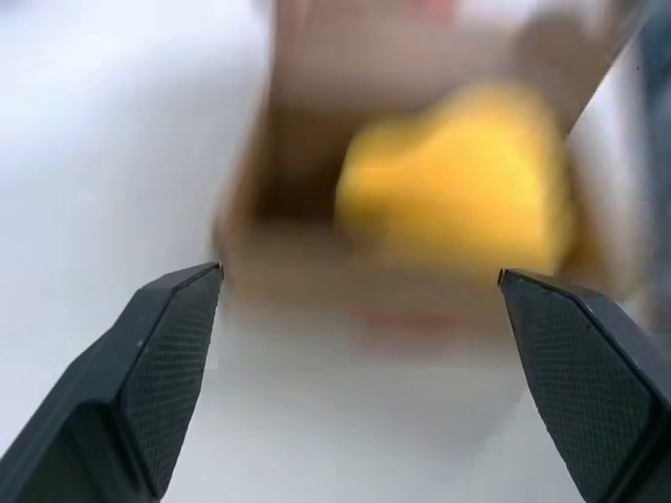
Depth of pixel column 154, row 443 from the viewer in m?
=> around 0.065 m
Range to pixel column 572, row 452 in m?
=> around 0.071 m
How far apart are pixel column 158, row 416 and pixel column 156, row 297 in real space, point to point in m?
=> around 0.020 m
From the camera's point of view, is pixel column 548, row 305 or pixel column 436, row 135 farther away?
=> pixel column 436, row 135
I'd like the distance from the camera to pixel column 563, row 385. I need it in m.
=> around 0.074 m
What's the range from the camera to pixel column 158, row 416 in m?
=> around 0.066 m
